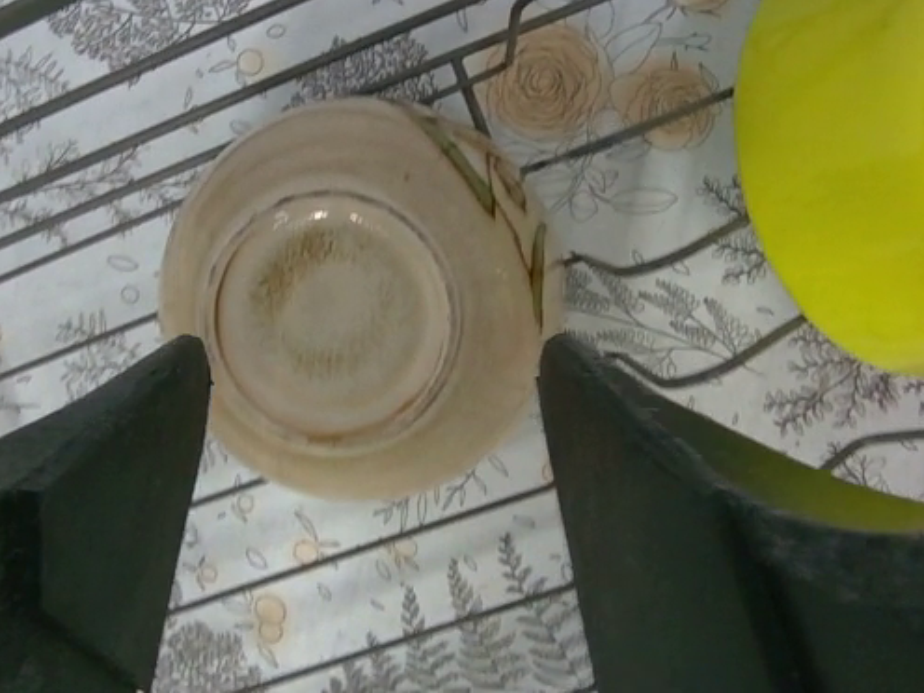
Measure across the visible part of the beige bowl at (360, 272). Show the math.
Actual size: about 9.6 cm
Opposite edges: (277, 121), (454, 475)
Size in pixels = sqrt((454 - 277)^2 + (475 - 121)^2) = 396 px
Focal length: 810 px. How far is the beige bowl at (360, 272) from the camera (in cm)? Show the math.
Depth = focal length * actual size / size in pixels = 810 * 9.6 / 396 = 19.6 cm
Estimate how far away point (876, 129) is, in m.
0.159
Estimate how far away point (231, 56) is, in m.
0.277
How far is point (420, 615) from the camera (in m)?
0.267
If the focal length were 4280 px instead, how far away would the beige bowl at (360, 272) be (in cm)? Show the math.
Depth = focal length * actual size / size in pixels = 4280 * 9.6 / 396 = 103.8 cm
